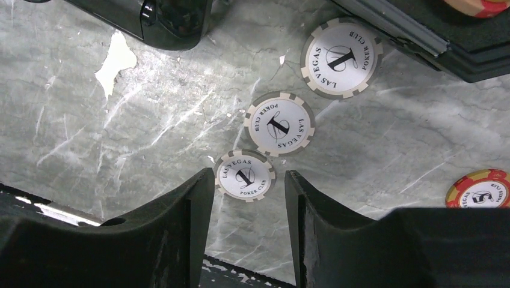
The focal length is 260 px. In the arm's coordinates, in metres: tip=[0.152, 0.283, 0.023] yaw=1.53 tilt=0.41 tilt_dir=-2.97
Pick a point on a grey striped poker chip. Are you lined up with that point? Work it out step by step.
Grey striped poker chip: at (243, 169)
Where the gripper would land: (253, 161)
Gap right in the image ≈ -0.007 m
Gap up in the image ≈ -0.006 m
Image right, in the arm's axes = (cos(yaw), sin(yaw)) = (cos(1.53), sin(1.53)) = (0.041, 0.999)
Image up, in the arm's axes = (-sin(yaw), cos(yaw)) = (-0.999, 0.041)
Move = gap right * image right + gap up * image up = -0.007 * (0.041, 0.999) + (-0.006) * (-0.999, 0.041) = (0.006, -0.007) m
Target = tip + move = (0.152, 0.283) + (0.006, -0.007) = (0.158, 0.276) m
Length of the move = sqrt(0.006^2 + (-0.007)^2) = 0.009 m
Lined up (within 0.02 m)? 0.009 < 0.02, so yes
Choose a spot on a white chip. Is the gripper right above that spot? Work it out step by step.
White chip: at (342, 50)
Where the gripper would land: (253, 161)
Gap right in the image ≈ 0.045 m
Gap up in the image ≈ 0.067 m
Image right, in the arm's axes = (cos(yaw), sin(yaw)) = (cos(1.53), sin(1.53)) = (0.041, 0.999)
Image up, in the arm's axes = (-sin(yaw), cos(yaw)) = (-0.999, 0.041)
Move = gap right * image right + gap up * image up = 0.045 * (0.041, 0.999) + 0.067 * (-0.999, 0.041) = (-0.065, 0.048) m
Target = tip + move = (0.152, 0.283) + (-0.065, 0.048) = (0.087, 0.331) m
Length of the move = sqrt((-0.065)^2 + 0.048^2) = 0.081 m
Lined up (within 0.02 m)? 0.081 >= 0.02, so no
